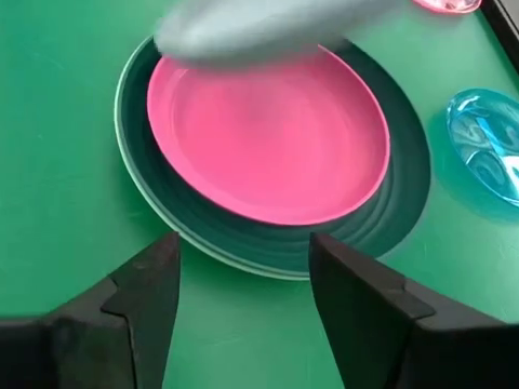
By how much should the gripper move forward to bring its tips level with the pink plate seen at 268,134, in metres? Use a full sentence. In the gripper's forward direction, the gap from the tips to the pink plate seen at 268,134 measures 0.204 m.
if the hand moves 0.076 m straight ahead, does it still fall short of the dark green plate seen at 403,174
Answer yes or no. yes
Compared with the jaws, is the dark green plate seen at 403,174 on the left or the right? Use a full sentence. Measured against the claw, the dark green plate seen at 403,174 lies right.
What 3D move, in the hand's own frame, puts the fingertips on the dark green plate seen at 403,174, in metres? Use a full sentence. Move 0.142 m to the right, 0.027 m down and 0.172 m forward.
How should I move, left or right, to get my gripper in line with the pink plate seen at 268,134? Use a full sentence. With respect to the fingers, the pink plate seen at 268,134 is located on the right.
